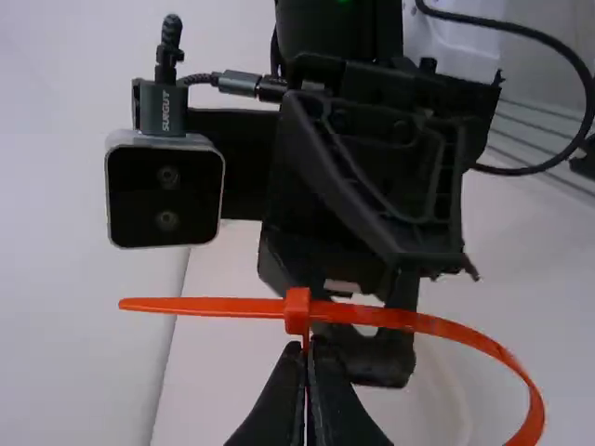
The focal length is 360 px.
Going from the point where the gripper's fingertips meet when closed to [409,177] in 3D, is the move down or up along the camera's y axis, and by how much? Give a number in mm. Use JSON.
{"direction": "up", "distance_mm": 52}

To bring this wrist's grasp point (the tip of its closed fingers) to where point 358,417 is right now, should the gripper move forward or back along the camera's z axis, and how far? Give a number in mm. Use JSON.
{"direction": "back", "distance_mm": 38}

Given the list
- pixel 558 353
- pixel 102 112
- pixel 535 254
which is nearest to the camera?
pixel 558 353

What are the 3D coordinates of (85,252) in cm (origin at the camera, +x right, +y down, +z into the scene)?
(-36.5, 4.3, 59.9)

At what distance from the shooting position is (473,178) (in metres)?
0.623

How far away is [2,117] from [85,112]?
0.192 metres

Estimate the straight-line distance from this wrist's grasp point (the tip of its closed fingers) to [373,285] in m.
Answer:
0.057

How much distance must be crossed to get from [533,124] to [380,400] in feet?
1.689

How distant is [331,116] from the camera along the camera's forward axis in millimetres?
121

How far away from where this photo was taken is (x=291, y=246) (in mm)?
140

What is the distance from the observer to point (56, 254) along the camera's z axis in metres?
0.540

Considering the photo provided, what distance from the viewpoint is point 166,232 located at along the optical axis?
0.142 meters

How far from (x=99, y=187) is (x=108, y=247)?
14.6cm

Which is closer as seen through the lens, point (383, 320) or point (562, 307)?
point (383, 320)

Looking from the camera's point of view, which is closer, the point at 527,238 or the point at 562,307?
the point at 562,307

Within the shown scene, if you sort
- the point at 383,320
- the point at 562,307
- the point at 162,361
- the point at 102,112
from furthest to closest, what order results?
1. the point at 102,112
2. the point at 162,361
3. the point at 562,307
4. the point at 383,320

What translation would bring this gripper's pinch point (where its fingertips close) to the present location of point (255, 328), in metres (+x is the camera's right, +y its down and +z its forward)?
(-0.081, 0.128, 0.485)

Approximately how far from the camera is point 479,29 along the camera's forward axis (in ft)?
0.778

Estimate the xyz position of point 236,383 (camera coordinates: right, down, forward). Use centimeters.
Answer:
(-9.6, 21.9, 50.5)

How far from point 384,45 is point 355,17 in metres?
0.024

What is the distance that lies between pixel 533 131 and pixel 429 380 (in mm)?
451

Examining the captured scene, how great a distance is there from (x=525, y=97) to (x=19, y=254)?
876 millimetres

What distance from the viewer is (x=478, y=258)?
18.93 inches

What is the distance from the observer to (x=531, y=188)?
21.26 inches

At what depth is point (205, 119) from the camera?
0.144 metres

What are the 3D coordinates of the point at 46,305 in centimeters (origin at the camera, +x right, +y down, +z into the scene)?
(-34.6, 10.5, 48.0)

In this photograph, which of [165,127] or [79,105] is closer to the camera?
[165,127]
